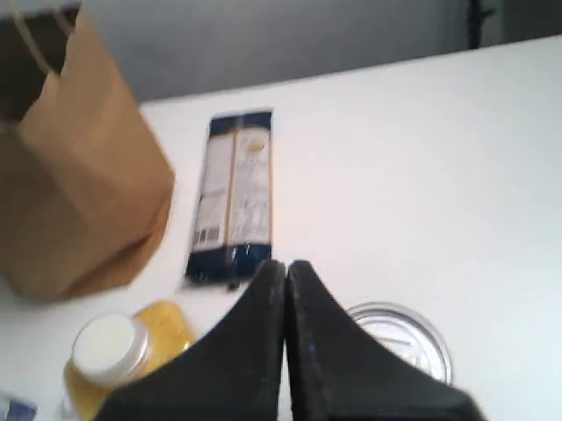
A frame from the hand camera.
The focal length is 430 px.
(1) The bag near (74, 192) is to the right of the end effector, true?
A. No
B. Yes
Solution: A
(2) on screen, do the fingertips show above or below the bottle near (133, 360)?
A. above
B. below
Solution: A
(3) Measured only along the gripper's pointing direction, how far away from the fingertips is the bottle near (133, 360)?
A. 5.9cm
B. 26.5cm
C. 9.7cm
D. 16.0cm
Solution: C
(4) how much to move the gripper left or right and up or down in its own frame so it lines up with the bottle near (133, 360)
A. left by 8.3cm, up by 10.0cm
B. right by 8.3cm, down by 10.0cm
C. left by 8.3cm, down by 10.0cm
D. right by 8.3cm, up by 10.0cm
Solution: C
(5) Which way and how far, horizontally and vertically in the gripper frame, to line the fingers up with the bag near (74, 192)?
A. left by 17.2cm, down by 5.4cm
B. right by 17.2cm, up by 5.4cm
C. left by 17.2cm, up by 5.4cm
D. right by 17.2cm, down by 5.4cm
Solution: A
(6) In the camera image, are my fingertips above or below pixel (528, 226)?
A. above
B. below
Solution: B
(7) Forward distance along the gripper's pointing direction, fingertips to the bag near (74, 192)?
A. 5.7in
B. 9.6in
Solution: B
